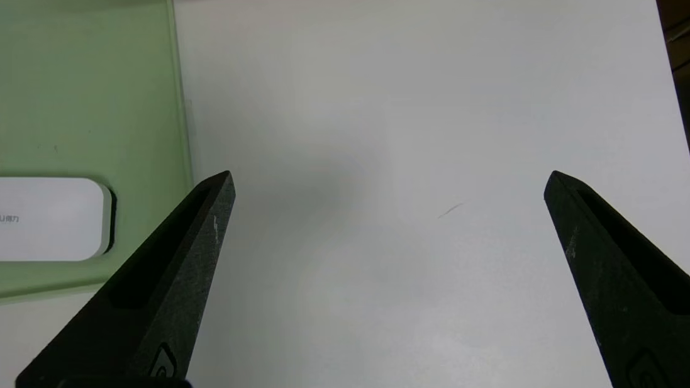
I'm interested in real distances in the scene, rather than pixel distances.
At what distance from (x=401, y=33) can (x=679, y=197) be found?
0.266 m

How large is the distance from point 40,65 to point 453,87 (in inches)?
13.50

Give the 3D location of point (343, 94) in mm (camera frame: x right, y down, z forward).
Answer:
(-1, -82, 340)

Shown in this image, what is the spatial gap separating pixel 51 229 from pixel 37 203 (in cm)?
2.2

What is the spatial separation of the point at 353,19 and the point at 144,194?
22.5 centimetres

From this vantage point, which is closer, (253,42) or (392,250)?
(392,250)

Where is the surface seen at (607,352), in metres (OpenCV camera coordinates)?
(0.055, 0.033, 0.083)

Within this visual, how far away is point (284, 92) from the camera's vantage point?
0.341 m

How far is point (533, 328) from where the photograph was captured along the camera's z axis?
31.3cm

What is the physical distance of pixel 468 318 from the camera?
0.315 m

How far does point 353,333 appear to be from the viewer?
315 mm

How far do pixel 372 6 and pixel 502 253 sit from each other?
0.763 ft

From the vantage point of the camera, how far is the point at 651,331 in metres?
0.070

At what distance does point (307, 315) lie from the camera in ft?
1.041

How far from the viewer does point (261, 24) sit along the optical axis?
1.146 ft

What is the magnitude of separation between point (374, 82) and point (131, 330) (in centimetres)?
30.2

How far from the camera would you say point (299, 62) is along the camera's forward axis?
0.344 m

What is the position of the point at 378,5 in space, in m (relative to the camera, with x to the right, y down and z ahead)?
(0.029, -0.161, 0.350)

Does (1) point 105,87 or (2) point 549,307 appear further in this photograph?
(1) point 105,87

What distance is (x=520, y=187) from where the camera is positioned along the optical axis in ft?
1.076
